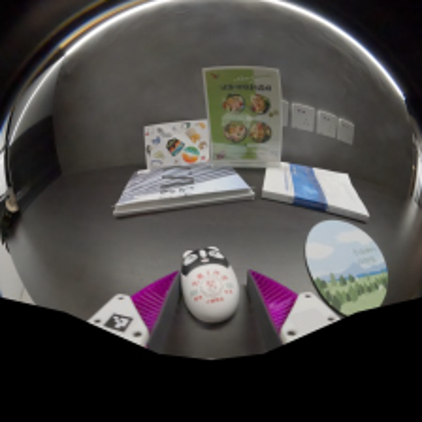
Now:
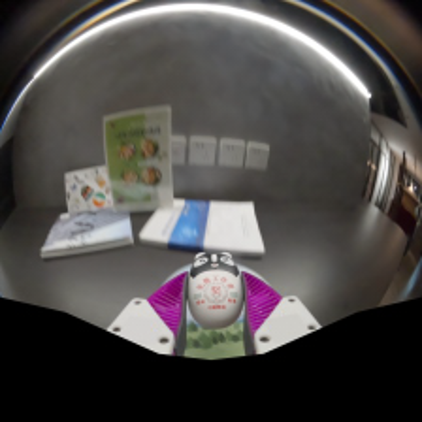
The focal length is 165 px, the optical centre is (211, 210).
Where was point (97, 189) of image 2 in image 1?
[188, 143]
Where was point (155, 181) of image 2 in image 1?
[264, 138]
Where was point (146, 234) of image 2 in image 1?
[267, 188]
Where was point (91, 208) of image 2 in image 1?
[180, 163]
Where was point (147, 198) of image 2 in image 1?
[253, 156]
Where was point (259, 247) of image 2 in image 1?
[365, 212]
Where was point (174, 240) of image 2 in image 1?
[300, 196]
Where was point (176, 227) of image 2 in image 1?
[294, 184]
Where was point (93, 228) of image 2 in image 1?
[193, 181]
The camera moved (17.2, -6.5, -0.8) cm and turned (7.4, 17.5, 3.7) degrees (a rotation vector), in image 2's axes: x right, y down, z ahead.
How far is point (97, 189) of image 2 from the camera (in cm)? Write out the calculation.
In image 1: (188, 143)
Lens distortion: too large to triangulate
Depth ≈ 48.1 cm
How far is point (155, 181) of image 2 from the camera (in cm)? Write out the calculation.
In image 1: (264, 138)
Lens distortion: too large to triangulate
Depth ≈ 47.8 cm
